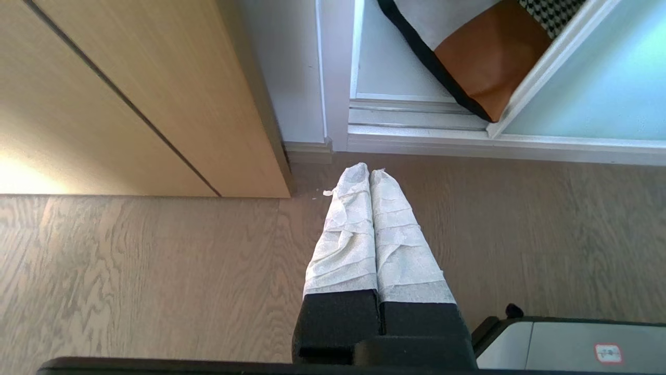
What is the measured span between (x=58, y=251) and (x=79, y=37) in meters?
0.582

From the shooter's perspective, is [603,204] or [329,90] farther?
[603,204]

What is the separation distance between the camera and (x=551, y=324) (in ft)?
1.403

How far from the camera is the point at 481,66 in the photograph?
25.92 inches

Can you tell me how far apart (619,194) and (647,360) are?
18.59 inches

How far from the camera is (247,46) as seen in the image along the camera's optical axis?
1.172 feet

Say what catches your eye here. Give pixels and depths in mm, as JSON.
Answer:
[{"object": "wooden floor", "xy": [156, 270], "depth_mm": 690}]

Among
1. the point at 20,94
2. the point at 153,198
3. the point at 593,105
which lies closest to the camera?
the point at 20,94

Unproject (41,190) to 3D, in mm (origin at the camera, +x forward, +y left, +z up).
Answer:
(692, 610, 7)

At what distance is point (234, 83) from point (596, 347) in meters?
0.541

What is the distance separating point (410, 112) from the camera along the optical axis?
29.43 inches

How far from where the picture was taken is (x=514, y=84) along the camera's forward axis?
2.052 feet

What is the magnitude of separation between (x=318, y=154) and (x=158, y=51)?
1.469 feet

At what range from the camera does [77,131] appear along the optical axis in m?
0.464

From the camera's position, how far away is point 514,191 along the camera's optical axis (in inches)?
29.92

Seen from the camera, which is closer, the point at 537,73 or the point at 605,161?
the point at 537,73

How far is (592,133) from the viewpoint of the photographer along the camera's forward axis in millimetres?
697

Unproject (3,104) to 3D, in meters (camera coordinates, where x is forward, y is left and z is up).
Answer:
(0.408, 0.405, 0.109)
